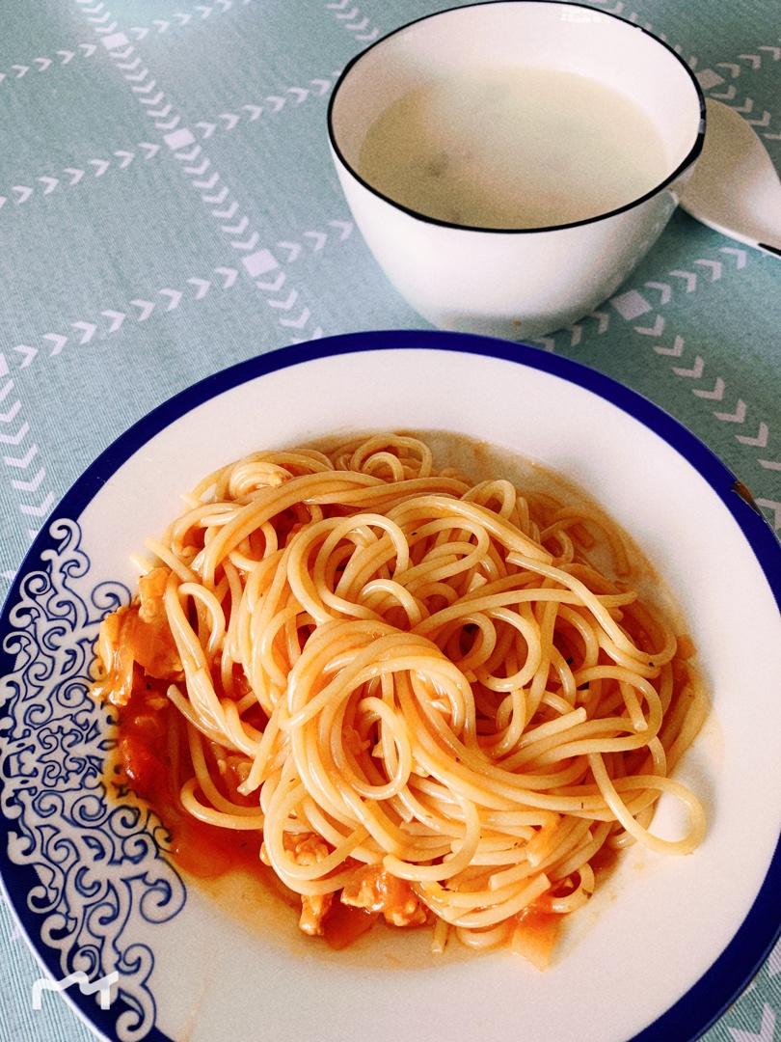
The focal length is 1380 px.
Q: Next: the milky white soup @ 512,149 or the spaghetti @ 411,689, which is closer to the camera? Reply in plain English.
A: In this photo, of the milky white soup @ 512,149 and the spaghetti @ 411,689, the one closer to the camera is the spaghetti.
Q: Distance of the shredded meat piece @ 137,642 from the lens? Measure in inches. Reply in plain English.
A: From the viewpoint of this photo, the shredded meat piece @ 137,642 is 15.0 in away.
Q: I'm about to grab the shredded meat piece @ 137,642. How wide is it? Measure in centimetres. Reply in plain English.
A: The real-world width of the shredded meat piece @ 137,642 is close to 2.4 cm.
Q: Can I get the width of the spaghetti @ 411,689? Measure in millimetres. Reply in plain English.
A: The real width of the spaghetti @ 411,689 is roughly 167 mm.
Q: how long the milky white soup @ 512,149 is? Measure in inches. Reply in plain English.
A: The object referred to as the milky white soup @ 512,149 is roughly 3.8 in long.
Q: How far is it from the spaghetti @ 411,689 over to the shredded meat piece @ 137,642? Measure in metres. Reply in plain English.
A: The actual distance between the spaghetti @ 411,689 and the shredded meat piece @ 137,642 is close to 0.077 m.
